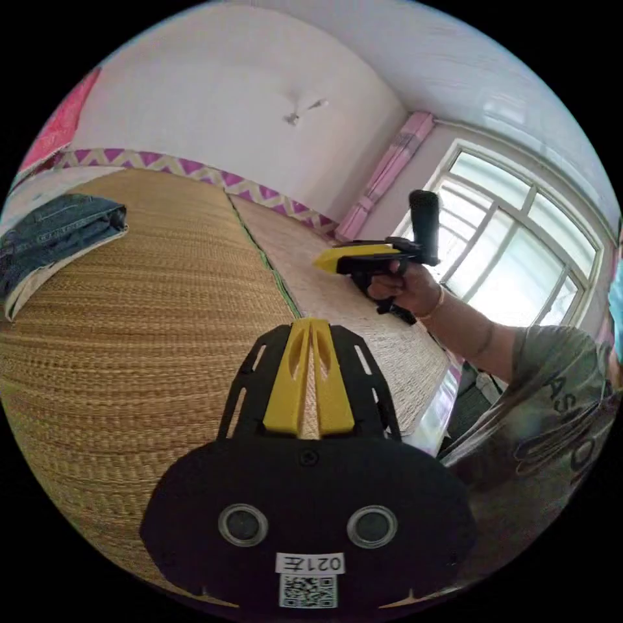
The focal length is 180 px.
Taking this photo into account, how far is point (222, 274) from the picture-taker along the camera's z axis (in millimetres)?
476

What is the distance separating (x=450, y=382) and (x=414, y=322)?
50.8 cm

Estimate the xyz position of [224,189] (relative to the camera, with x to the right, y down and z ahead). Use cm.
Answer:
(-110.8, -157.1, 176.1)

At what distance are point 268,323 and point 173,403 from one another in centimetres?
27.7

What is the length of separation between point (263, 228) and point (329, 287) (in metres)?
0.678

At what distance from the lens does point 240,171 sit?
1.706 metres

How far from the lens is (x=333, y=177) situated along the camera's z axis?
7.585 ft

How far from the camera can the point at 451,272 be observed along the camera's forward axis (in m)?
2.015

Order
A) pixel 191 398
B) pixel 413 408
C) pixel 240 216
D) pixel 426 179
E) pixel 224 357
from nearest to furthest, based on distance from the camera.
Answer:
1. pixel 191 398
2. pixel 224 357
3. pixel 413 408
4. pixel 240 216
5. pixel 426 179

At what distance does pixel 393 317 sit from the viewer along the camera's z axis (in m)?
1.144

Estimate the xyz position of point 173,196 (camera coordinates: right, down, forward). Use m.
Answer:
(-0.884, -0.763, 0.785)

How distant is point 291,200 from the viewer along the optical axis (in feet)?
7.663

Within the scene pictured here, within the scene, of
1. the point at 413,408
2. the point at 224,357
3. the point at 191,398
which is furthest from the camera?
the point at 413,408

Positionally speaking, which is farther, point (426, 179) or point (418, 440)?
point (426, 179)

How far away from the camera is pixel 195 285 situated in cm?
38.0

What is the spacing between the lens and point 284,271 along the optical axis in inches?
28.65

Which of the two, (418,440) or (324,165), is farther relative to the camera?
(324,165)

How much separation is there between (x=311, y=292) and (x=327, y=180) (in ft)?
8.379

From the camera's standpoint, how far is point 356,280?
4.061 feet

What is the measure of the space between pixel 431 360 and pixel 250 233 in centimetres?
125.1

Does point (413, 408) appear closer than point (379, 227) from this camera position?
Yes

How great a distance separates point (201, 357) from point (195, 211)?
891 mm

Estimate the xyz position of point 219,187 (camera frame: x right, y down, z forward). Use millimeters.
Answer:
(-1153, -1589, 1713)
